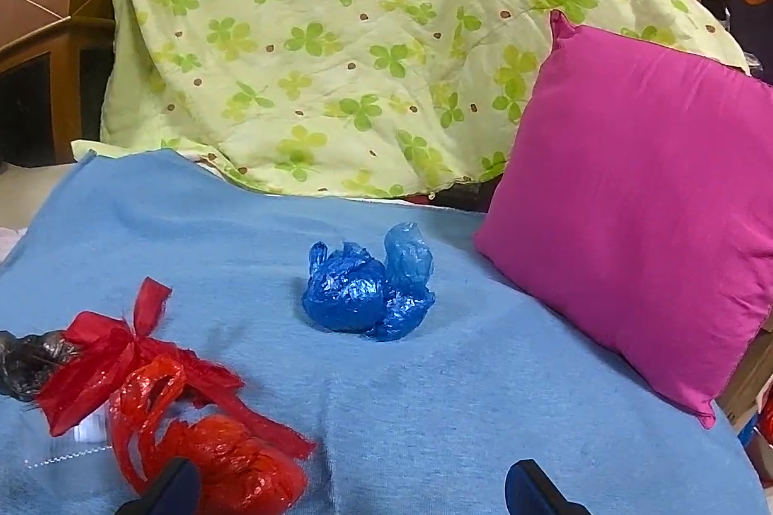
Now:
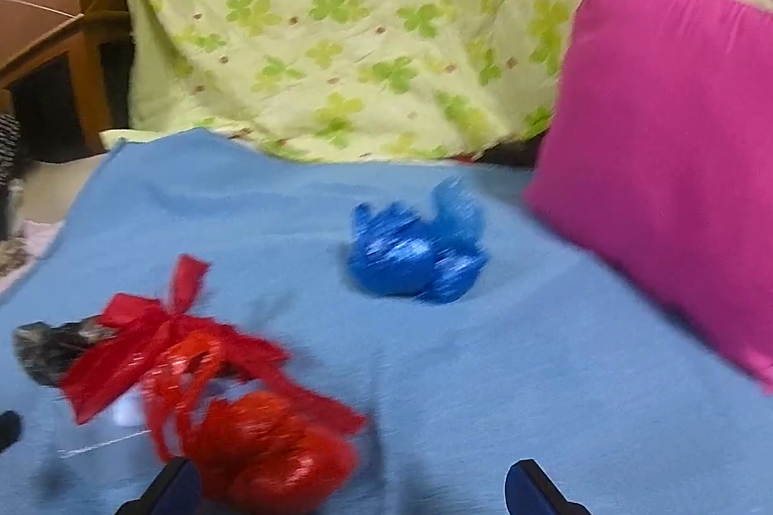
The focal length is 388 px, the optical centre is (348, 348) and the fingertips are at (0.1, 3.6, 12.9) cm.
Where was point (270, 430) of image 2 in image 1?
[227, 451]
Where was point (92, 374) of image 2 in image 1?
[65, 389]
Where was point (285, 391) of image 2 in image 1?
[240, 416]
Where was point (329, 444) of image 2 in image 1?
[281, 467]
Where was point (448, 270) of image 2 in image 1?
[396, 309]
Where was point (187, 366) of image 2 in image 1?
[152, 388]
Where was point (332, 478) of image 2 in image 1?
[283, 498]
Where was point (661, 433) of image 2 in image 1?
[597, 462]
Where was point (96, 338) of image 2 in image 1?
[60, 353]
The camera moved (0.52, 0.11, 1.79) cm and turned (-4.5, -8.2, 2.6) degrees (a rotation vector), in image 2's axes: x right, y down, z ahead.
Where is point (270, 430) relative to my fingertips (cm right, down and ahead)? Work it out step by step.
Same point in image 1: (227, 451)
Lens distortion: too large to triangulate
Depth by eye ≈ 16.7 cm
Right of the camera ≈ -3.5 cm
Down from the camera ≈ 3.7 cm
From the fingertips = (right, down, depth) − fingertips = (-3.5, 3.7, 16.7) − (0.1, 3.6, 12.9) = (-3.6, 0.1, 3.8) cm
Between the fingers? no
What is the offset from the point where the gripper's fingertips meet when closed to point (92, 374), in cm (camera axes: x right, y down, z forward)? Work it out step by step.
Same point in image 1: (65, 389)
Lens distortion: too large to triangulate
Depth by eye ≈ 14.2 cm
Right of the camera ≈ -11.2 cm
Down from the camera ≈ 1.1 cm
From the fingertips = (right, down, depth) − fingertips = (-11.2, 1.1, 14.2) − (0.1, 3.6, 12.9) = (-11.3, -2.5, 1.3) cm
Between the fingers? no
